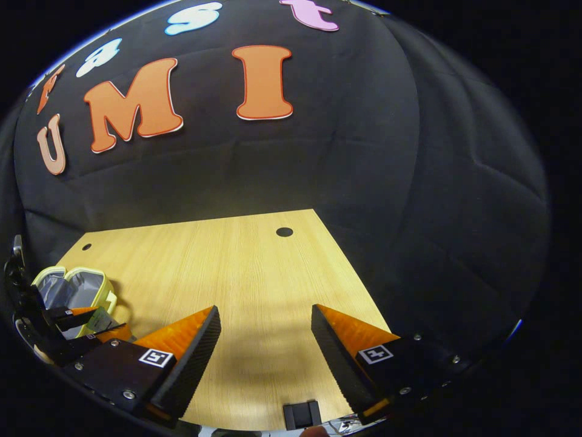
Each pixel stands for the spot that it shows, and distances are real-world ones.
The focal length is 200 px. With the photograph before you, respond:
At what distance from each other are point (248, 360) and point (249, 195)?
0.57 m

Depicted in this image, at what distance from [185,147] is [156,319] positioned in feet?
1.76

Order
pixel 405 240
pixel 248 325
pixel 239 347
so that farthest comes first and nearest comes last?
pixel 405 240
pixel 248 325
pixel 239 347

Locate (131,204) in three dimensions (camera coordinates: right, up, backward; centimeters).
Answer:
(-58.7, 6.5, -55.5)

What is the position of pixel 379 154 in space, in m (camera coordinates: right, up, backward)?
(0.311, 0.245, -0.592)

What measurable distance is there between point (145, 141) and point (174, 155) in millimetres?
118

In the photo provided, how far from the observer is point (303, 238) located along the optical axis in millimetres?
588

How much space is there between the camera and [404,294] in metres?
0.69

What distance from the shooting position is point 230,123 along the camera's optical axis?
1.622 feet

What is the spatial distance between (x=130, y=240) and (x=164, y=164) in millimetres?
343

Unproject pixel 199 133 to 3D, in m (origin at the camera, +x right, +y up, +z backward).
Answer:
(-0.260, 0.290, -0.485)

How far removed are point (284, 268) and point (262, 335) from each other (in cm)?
20.3

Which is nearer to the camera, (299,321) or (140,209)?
(299,321)

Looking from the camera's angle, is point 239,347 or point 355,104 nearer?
point 239,347

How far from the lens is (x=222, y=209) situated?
2.252ft

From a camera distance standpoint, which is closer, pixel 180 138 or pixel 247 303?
pixel 247 303

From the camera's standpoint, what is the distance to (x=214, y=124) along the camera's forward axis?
0.48 meters

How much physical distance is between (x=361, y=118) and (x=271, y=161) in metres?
0.36

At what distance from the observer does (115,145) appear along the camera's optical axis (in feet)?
1.29

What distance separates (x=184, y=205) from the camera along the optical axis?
0.63m

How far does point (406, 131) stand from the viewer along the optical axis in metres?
0.50

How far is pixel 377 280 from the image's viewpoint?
0.80 meters

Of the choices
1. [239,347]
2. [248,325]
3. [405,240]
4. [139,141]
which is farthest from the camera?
[405,240]
